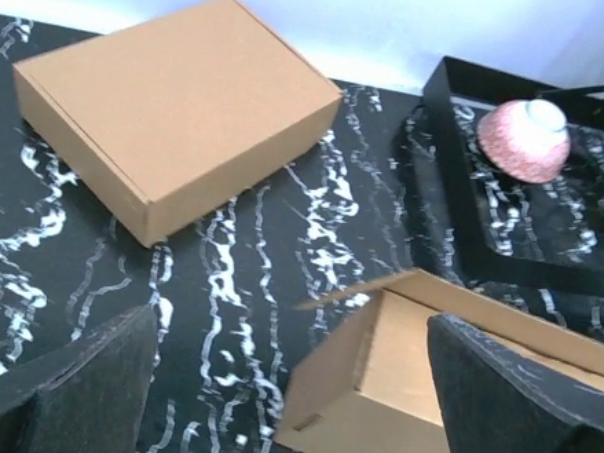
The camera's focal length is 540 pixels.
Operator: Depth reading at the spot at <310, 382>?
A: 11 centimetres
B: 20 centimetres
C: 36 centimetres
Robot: C
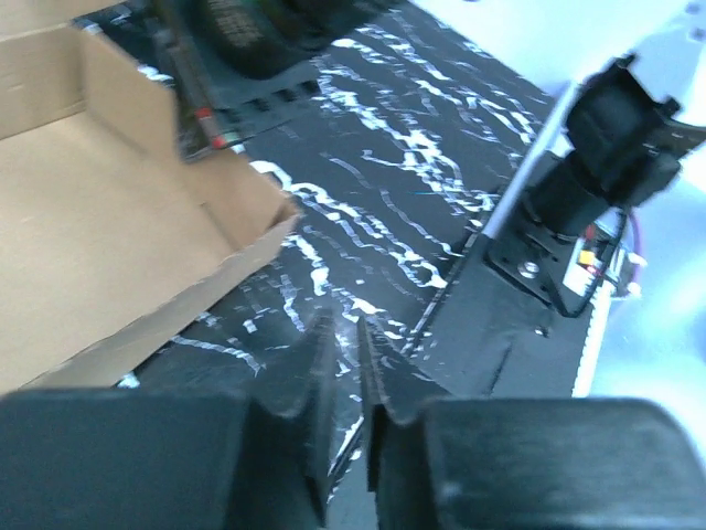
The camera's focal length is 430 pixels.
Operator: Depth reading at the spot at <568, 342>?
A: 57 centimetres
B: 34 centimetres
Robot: B
